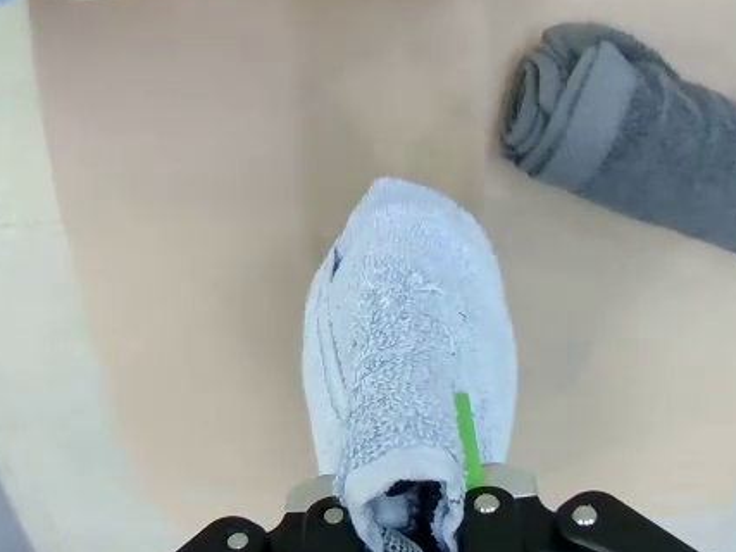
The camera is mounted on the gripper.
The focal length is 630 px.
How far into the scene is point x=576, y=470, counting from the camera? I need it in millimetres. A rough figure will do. 410 mm
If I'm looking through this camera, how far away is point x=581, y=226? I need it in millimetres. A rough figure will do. 342 mm
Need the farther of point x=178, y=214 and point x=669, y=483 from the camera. point x=669, y=483
